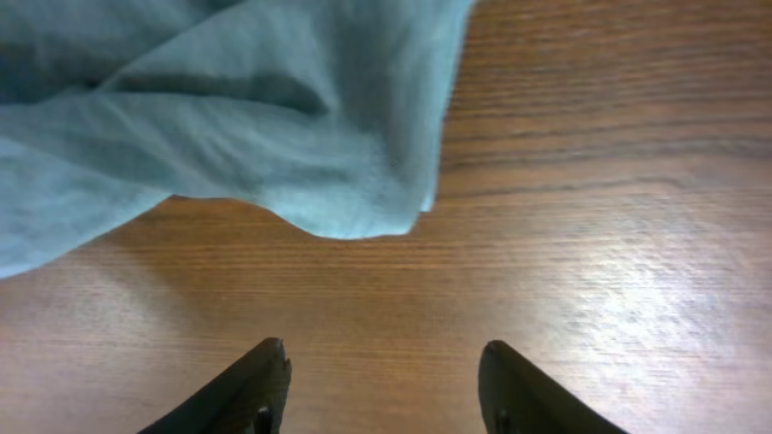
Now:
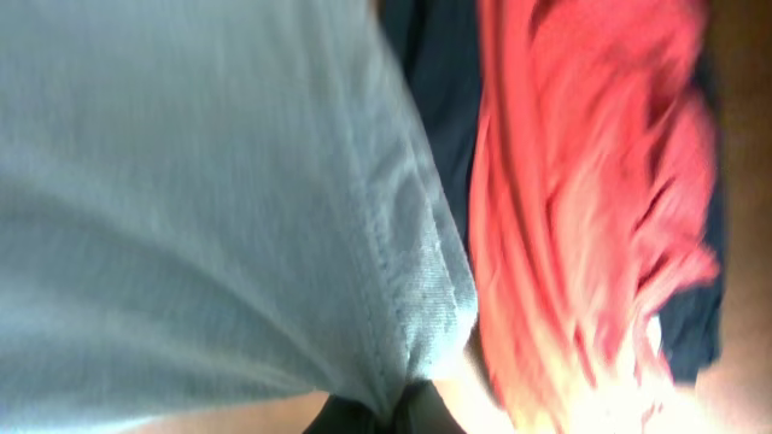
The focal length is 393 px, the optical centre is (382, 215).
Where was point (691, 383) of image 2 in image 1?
out of view
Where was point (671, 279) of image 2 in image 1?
out of view
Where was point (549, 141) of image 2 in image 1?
out of view
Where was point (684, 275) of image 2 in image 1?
out of view
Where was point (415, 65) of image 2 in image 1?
out of view
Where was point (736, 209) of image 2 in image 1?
out of view
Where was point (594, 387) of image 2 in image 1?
out of view
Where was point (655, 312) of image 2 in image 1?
out of view
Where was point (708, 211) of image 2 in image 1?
out of view
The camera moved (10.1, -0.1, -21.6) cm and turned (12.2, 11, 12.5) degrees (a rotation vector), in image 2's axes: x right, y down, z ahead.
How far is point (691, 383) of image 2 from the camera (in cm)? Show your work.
Match in image 1: out of view, so can't triangulate
Depth ≈ 41.3 cm
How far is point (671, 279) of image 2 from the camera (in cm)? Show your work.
Match in image 1: out of view, so can't triangulate
Depth ≈ 36.2 cm
